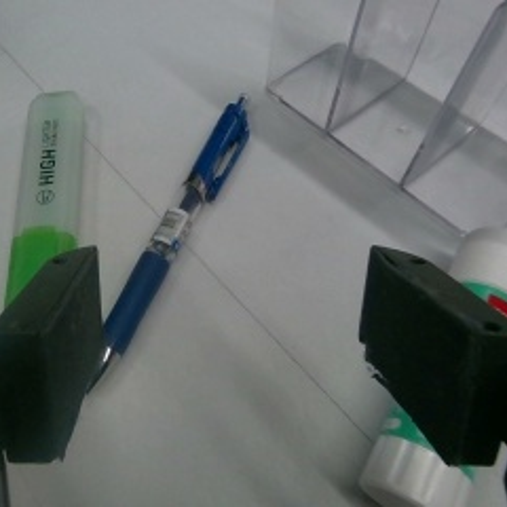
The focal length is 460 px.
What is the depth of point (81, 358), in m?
0.085
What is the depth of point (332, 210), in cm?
19.0
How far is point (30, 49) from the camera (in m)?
0.251
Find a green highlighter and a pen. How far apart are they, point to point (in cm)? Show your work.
Green highlighter: at (47, 214), depth ~ 17.7 cm
Pen: at (227, 140), depth ~ 19.9 cm
Offset across the image ~ 7.9 cm
Depth offset = 19.9 - 17.7 = 2.2 cm
Total distance = sqrt(offset across the image**2 + depth offset**2) = sqrt(7.9**2 + 2.2**2) = 8.2 cm
